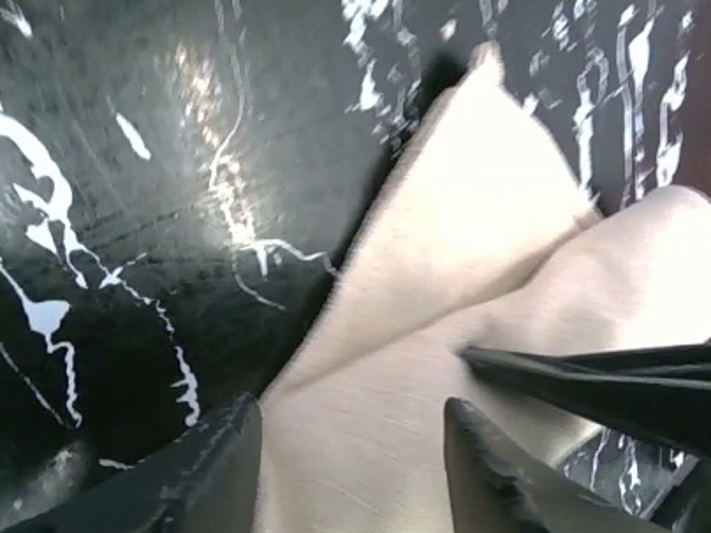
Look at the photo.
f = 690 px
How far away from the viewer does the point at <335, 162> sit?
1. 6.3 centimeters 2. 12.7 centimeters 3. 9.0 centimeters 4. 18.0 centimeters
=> 4.
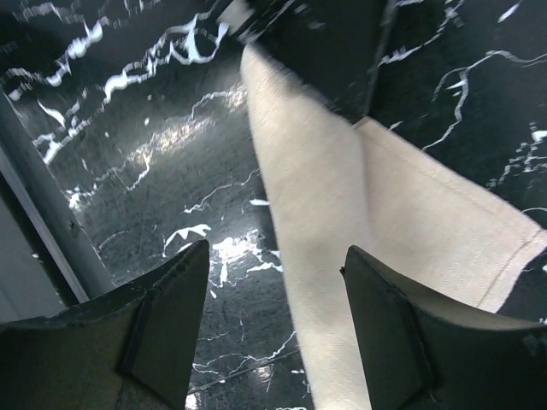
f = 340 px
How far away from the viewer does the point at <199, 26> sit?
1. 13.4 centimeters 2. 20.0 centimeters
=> 2.
